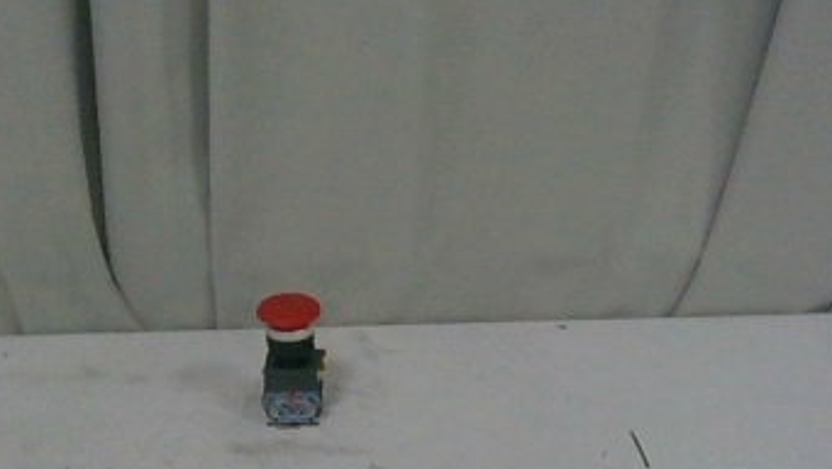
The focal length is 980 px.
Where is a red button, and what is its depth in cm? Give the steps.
Location: (289, 313)
Edge pixels: (257, 312), (320, 312)
Size in the image = 320 - 257 = 63 px
Real size: about 3.7 cm
Depth = focal length * real size / size in the image = 980 * 3.7 / 63 = 57.6 cm
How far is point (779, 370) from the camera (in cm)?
64.2
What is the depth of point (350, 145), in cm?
61.6
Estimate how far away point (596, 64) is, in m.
0.588
